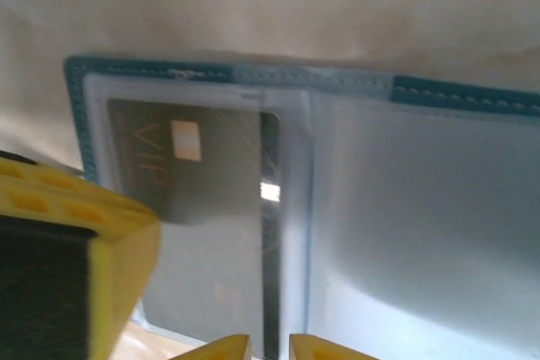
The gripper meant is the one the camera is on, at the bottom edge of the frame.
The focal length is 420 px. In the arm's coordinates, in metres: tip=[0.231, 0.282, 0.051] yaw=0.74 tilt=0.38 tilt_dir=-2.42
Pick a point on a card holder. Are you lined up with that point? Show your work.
Card holder: pixel (411, 221)
Going straight down, the gripper lands at: (315, 264)
Gap right in the picture ≈ 0.026 m
Gap up in the picture ≈ 0.017 m
Picture right, in the arm's axes = (cos(yaw), sin(yaw)) = (cos(0.74), sin(0.74)) = (0.738, 0.674)
Picture up, in the arm's axes = (-sin(yaw), cos(yaw)) = (-0.674, 0.738)
Move = gap right × picture right + gap up × picture up = 0.026 × (0.738, 0.674) + 0.017 × (-0.674, 0.738) = (0.008, 0.030) m
New position = tip + move = (0.231, 0.282) + (0.008, 0.030) = (0.239, 0.312) m
Distance to move = √(0.008² + 0.030²) = 0.031 m
Lined up (within 0.02 m)? 0.031 ≥ 0.02, so no
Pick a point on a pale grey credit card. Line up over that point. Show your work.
Pale grey credit card: pixel (201, 164)
Going straight down, the gripper lands at: (315, 264)
Gap right in the picture ≈ -0.035 m
Gap up in the picture ≈ 0.028 m
Picture right, in the arm's axes = (cos(yaw), sin(yaw)) = (cos(0.74), sin(0.74)) = (0.738, 0.674)
Picture up, in the arm's axes = (-sin(yaw), cos(yaw)) = (-0.674, 0.738)
Move = gap right × picture right + gap up × picture up = -0.035 × (0.738, 0.674) + 0.028 × (-0.674, 0.738) = (-0.045, -0.003) m
New position = tip + move = (0.231, 0.282) + (-0.045, -0.003) = (0.186, 0.279) m
Distance to move = √((-0.045)² + (-0.003)²) = 0.045 m
Lined up already (within 0.02 m)? 0.045 ≥ 0.02, so no
